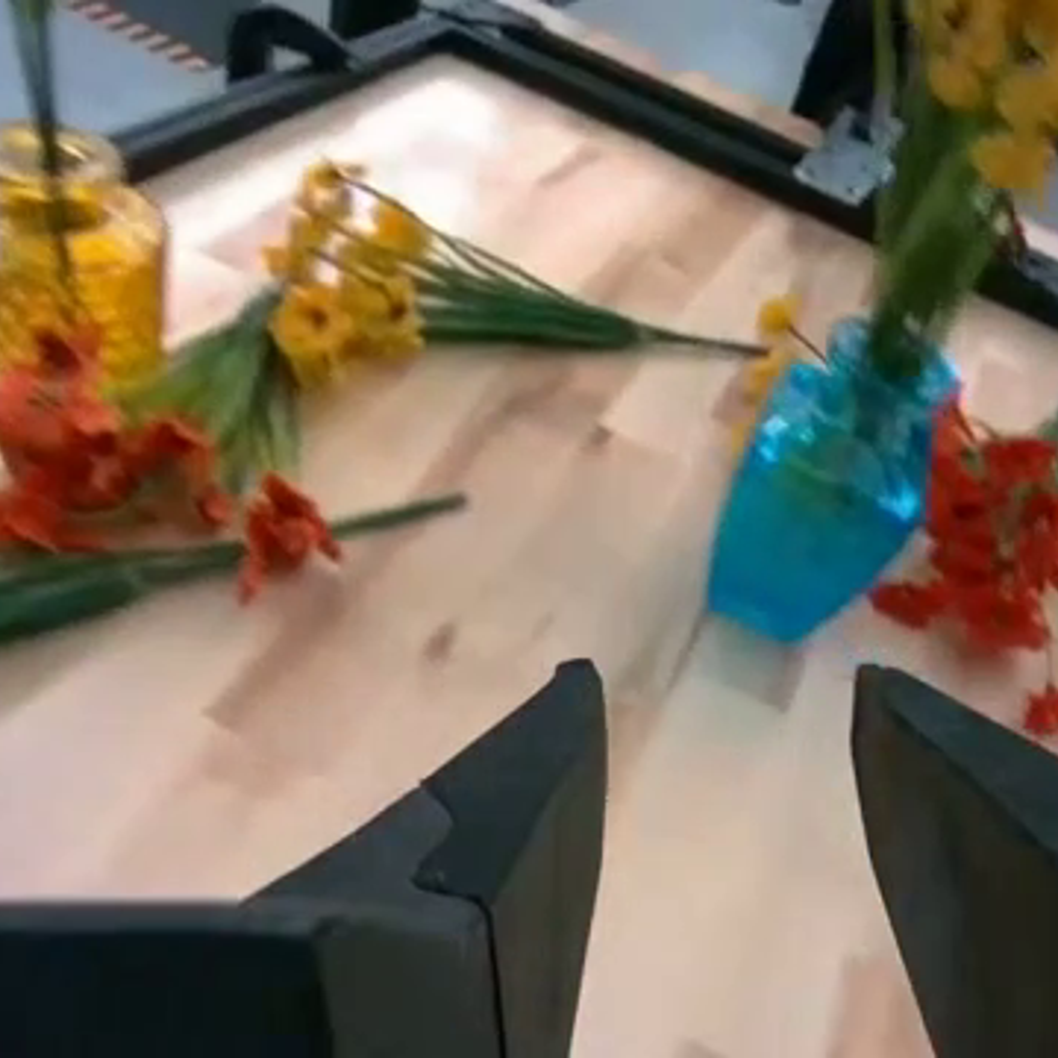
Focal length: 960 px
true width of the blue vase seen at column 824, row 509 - 6.5 centimeters.
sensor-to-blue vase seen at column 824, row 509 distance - 33.6 centimeters.
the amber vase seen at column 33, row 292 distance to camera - 32.3 centimeters.
